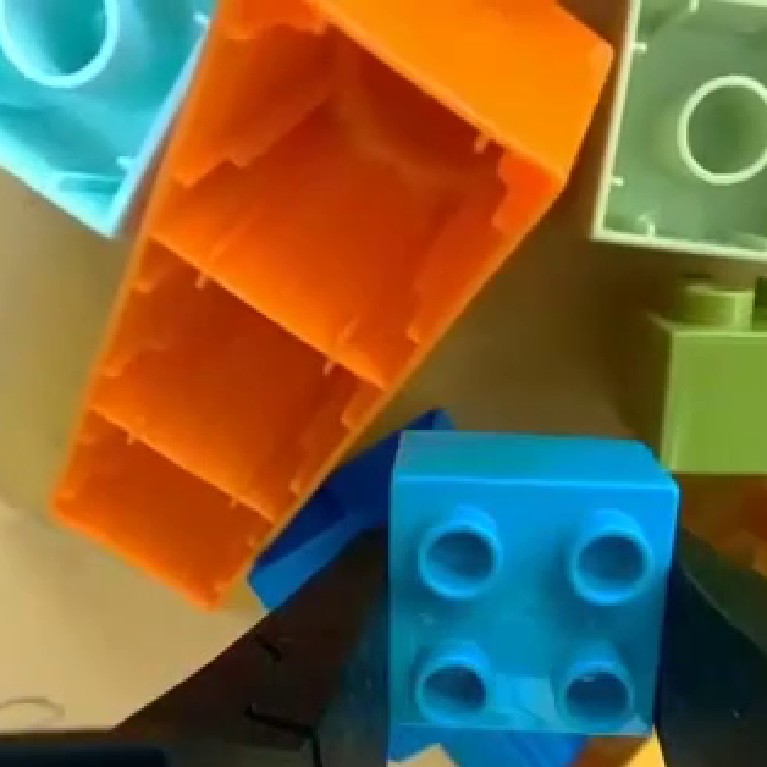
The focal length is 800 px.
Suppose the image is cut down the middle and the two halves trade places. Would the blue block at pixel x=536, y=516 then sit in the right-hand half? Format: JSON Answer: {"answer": "no"}
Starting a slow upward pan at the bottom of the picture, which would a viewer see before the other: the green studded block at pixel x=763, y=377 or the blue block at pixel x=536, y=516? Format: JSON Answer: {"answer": "the blue block"}
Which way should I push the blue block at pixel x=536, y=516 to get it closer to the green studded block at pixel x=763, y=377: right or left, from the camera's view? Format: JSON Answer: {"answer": "right"}
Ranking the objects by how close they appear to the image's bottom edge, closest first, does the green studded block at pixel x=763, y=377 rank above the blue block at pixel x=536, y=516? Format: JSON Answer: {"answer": "no"}
